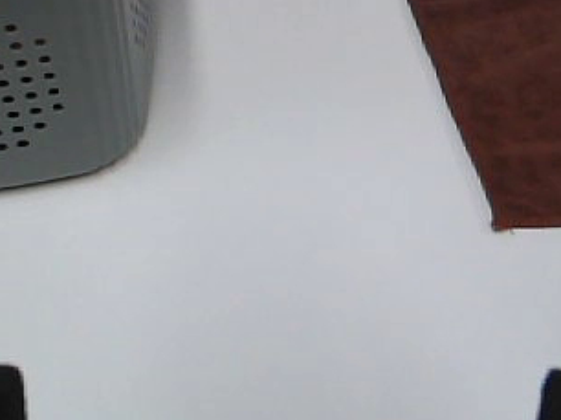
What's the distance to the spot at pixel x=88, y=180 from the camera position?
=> ~0.477m
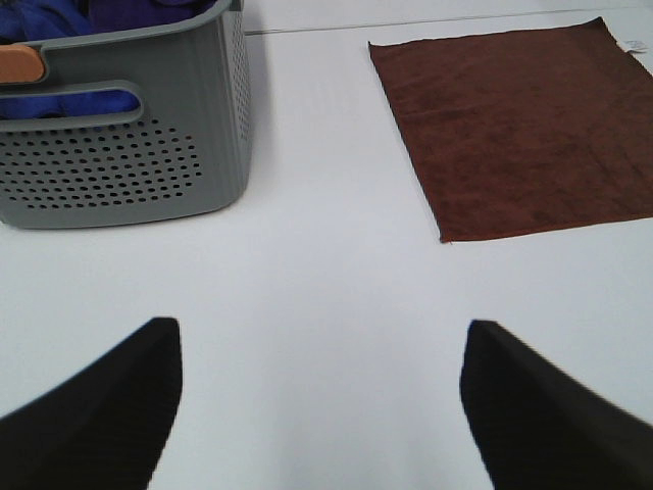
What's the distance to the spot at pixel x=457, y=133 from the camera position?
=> ~0.550m
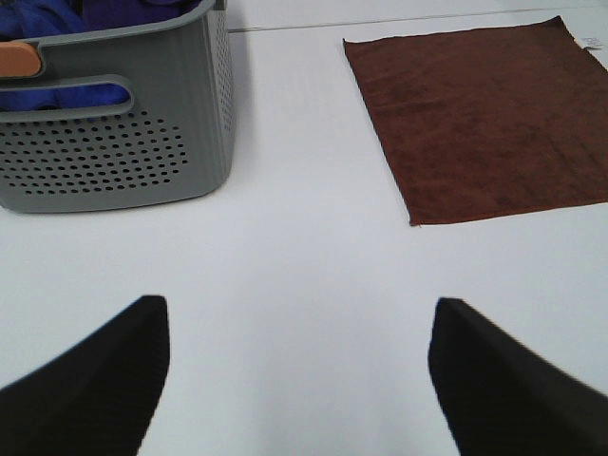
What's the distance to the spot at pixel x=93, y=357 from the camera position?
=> ~0.085m
